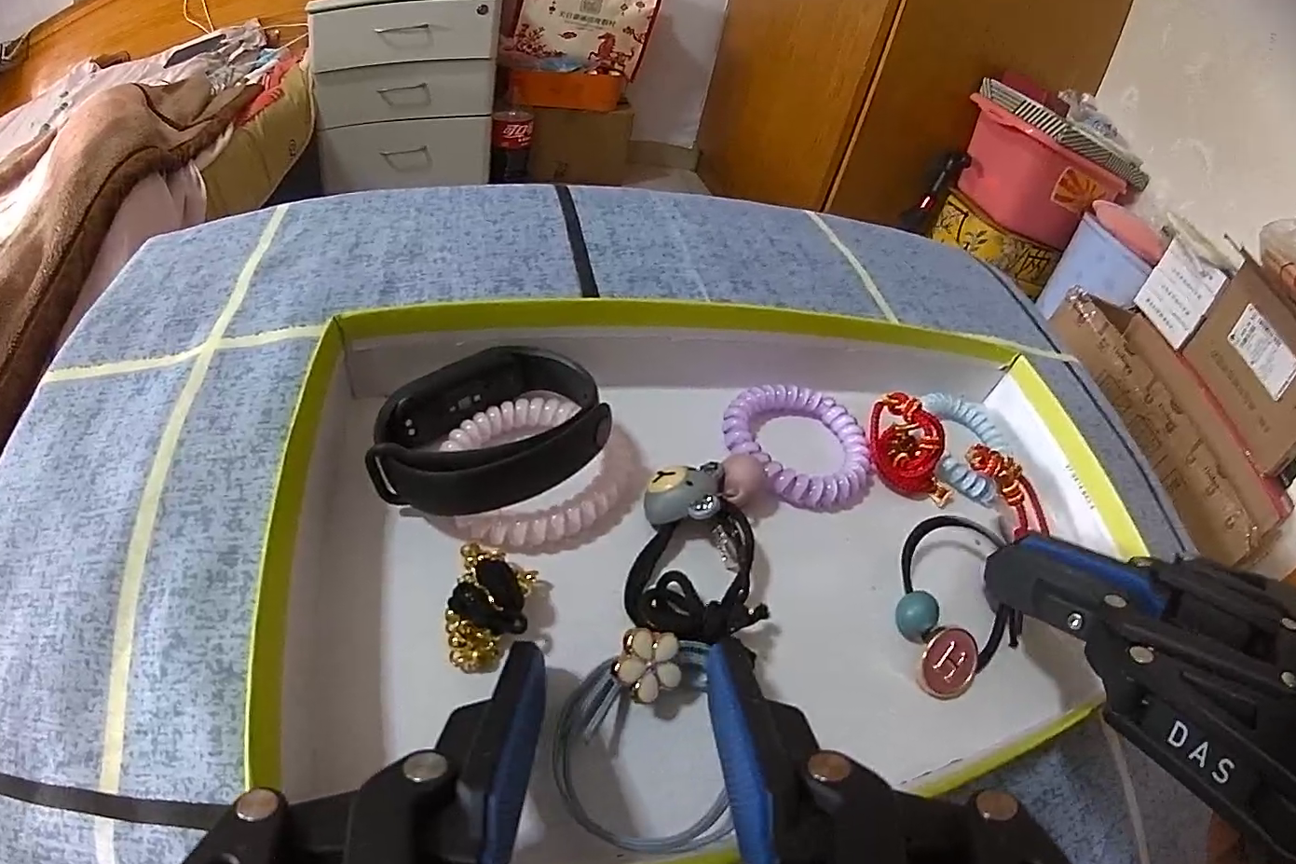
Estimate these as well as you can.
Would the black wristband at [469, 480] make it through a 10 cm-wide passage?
Yes
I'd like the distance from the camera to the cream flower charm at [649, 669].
12.1 cm
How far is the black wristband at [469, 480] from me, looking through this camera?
13.2 cm
